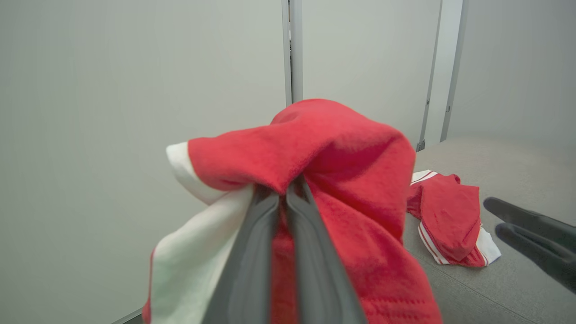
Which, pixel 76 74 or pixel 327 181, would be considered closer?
pixel 327 181

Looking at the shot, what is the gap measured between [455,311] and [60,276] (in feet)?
2.771

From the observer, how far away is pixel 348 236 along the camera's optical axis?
0.310 ft

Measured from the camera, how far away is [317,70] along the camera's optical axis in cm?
79.4

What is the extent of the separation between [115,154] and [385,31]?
1.090 m

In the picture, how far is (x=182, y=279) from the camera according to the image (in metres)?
0.091

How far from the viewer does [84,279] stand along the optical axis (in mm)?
527

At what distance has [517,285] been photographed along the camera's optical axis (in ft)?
1.086

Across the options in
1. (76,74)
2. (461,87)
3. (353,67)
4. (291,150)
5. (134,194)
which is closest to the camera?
(291,150)

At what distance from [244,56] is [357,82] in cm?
52.9

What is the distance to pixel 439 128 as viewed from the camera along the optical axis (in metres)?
1.235

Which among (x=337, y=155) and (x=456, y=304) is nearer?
(x=337, y=155)

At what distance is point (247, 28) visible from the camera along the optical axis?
608 millimetres

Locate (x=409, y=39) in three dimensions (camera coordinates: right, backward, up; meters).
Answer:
(0.608, -1.078, 0.580)

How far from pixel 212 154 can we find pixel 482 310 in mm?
484

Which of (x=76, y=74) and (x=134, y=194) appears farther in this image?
(x=134, y=194)

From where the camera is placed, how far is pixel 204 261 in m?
0.091

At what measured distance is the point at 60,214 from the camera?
467 millimetres

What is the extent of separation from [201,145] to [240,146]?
2.0 centimetres

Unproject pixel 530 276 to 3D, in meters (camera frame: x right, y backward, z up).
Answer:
(0.401, -0.337, -0.201)

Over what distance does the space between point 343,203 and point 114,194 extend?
0.618 metres

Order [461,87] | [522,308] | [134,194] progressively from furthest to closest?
[461,87], [134,194], [522,308]

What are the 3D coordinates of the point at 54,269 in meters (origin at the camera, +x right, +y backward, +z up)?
(-0.552, -0.483, -0.270)
